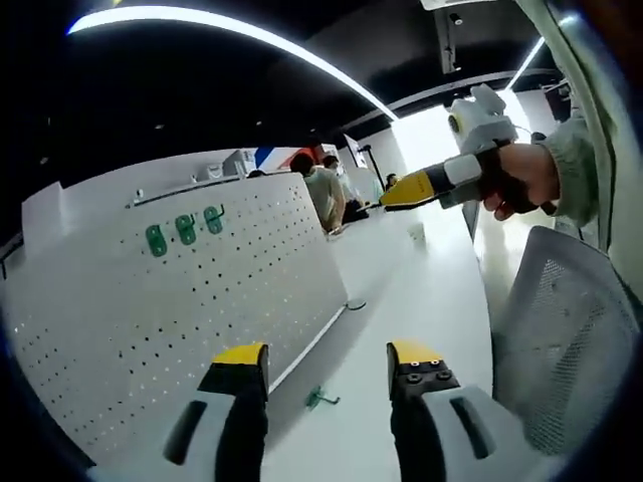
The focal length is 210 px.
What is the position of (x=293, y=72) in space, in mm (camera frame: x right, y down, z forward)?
(-442, -2395, 2191)

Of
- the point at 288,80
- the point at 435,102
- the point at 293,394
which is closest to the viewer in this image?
the point at 293,394

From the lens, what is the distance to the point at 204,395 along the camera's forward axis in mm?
53

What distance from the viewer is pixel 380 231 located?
1.31 meters

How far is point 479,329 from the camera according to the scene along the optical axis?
27.0 centimetres

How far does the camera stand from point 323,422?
226 millimetres

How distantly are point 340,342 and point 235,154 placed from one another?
3.07 metres

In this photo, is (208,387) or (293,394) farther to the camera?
(293,394)

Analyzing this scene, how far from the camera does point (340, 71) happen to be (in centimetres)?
202.6

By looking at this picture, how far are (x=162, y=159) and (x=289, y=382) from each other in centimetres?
317.1

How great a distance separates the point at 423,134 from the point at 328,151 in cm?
263.5

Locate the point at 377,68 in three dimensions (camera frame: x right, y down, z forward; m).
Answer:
(0.865, -2.986, 2.573)

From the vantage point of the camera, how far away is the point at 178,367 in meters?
0.21

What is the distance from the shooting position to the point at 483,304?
0.32 meters

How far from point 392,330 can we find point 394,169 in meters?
5.51

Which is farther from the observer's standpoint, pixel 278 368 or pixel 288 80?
pixel 288 80

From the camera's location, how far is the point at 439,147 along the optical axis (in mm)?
4505

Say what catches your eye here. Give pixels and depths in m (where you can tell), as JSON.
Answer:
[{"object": "white mesh chair", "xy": [563, 341]}, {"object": "white pegboard mounting plate", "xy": [172, 301], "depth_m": 0.228}]
